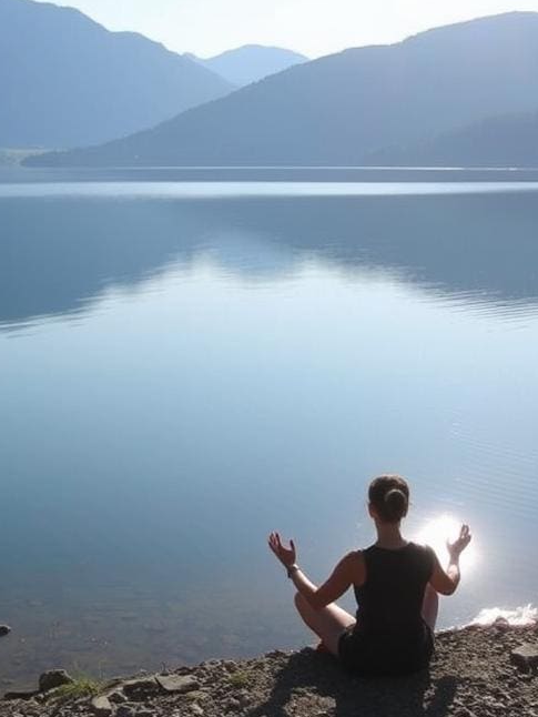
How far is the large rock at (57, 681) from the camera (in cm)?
839.1
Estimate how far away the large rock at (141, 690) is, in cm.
774.2
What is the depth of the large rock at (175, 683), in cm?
775.0
